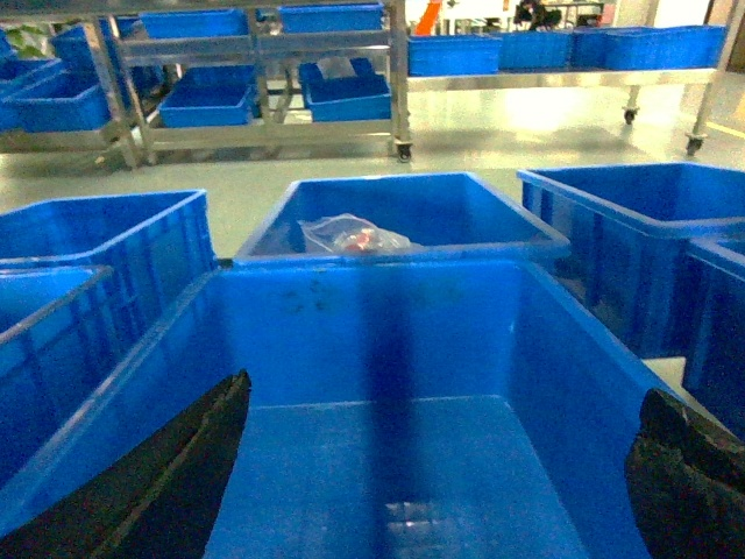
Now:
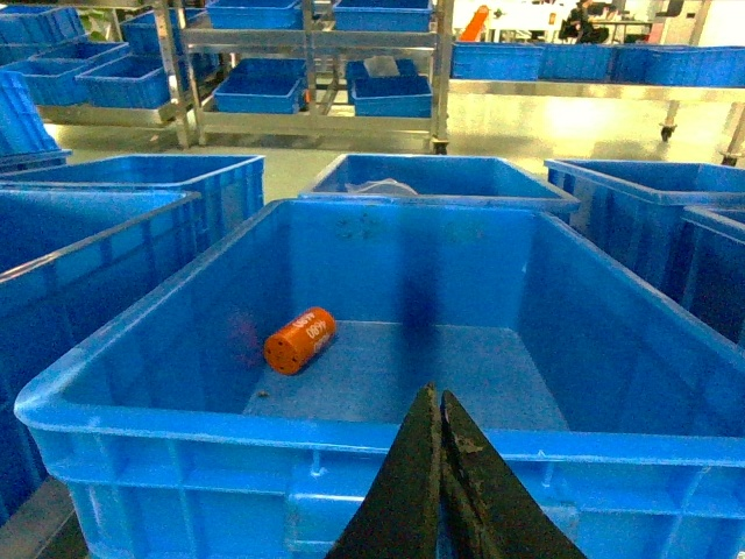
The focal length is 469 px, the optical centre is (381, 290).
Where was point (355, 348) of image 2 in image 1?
[317, 447]
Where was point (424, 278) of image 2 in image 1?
[393, 349]
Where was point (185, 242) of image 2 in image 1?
[94, 338]
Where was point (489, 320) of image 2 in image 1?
[474, 389]
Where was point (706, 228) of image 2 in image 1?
[718, 269]
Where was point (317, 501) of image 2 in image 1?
out of view
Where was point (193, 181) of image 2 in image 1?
[112, 243]
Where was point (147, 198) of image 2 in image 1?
[44, 280]
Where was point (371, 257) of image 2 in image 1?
[328, 331]
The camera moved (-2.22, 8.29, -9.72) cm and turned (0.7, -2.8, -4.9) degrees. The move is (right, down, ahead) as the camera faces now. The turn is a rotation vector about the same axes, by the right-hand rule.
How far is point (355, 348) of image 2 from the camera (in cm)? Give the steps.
Same point in image 1: (317, 447)
Lens distortion: small
With the camera's turn undone = (317, 447) rotated by (-0.7, 2.8, 4.9) degrees = (327, 447)
Parallax in y = 447 - 348 = 99 px
Pixels from centre = 447 - 290 = 157 px
Depth = (focal length * move down - pixels from centre * move ahead) / parallax = (469 * 8.29 - 157 * (-9.72)) / 99 = (3888.01 - (-1526.04)) / 99 = 5414.05 / 99 = 54.7 cm
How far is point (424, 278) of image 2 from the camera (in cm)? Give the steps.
Same point in image 1: (393, 349)
Lens distortion: small
With the camera's turn undone = (393, 349) rotated by (-0.7, 2.8, 4.9) degrees = (411, 357)
Parallax in y = 357 - 278 = 79 px
Pixels from centre = 357 - 290 = 67 px
Depth = (focal length * move down - pixels from centre * move ahead) / parallax = (469 * 8.29 - 67 * (-9.72)) / 79 = (3888.01 - (-651.24)) / 79 = 4539.25 / 79 = 57.5 cm
